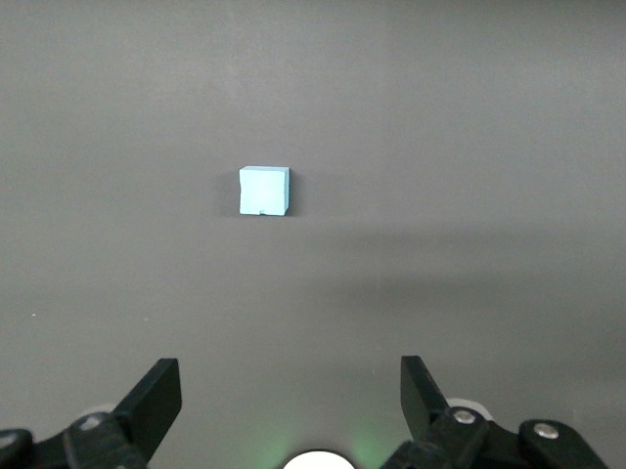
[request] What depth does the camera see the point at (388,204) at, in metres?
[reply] 0.564 metres or so.
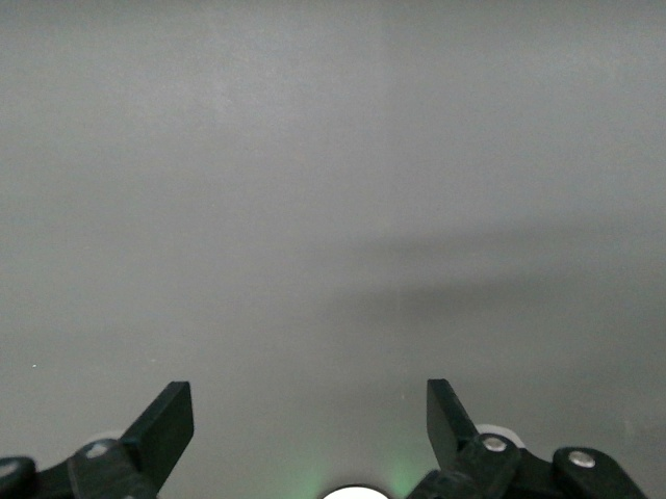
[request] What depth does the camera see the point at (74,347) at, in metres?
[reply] 0.604 metres or so.
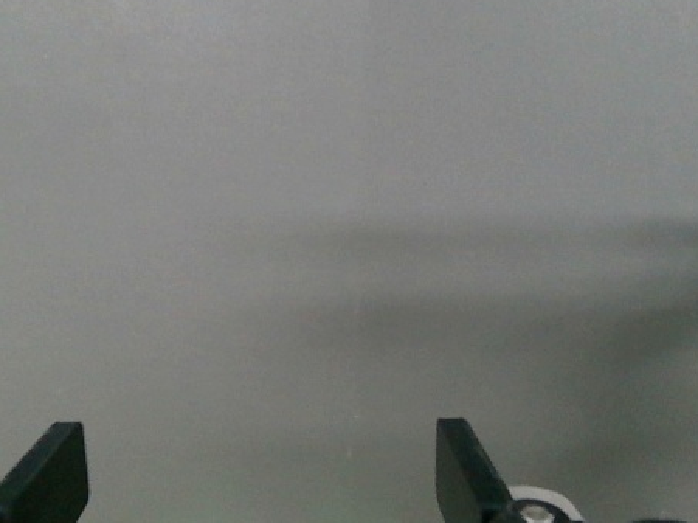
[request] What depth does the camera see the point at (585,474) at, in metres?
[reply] 0.678 metres or so.
